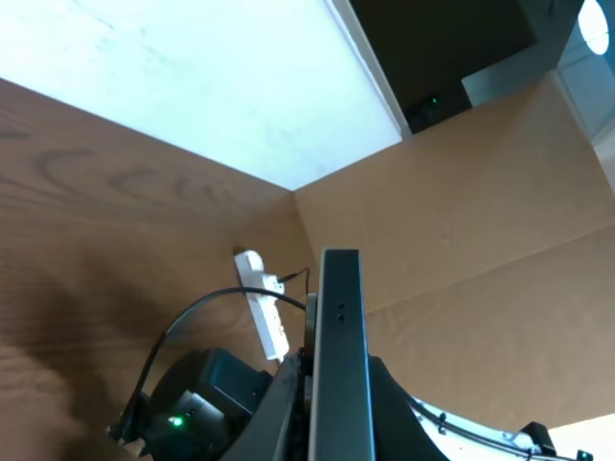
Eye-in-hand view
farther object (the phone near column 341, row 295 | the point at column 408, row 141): The point at column 408, row 141.
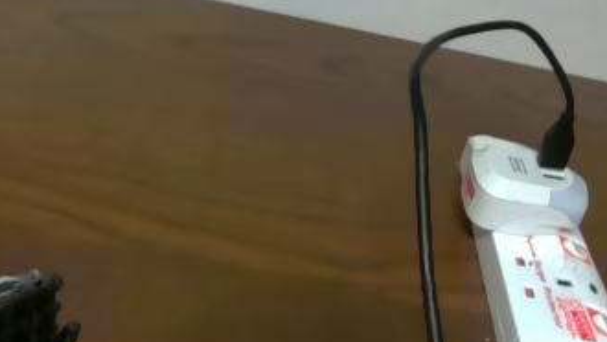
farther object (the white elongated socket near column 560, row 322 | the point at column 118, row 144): The point at column 118, row 144.
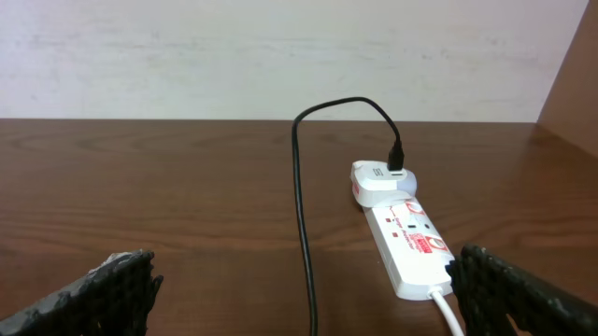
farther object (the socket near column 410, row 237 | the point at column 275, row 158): The point at column 275, row 158.
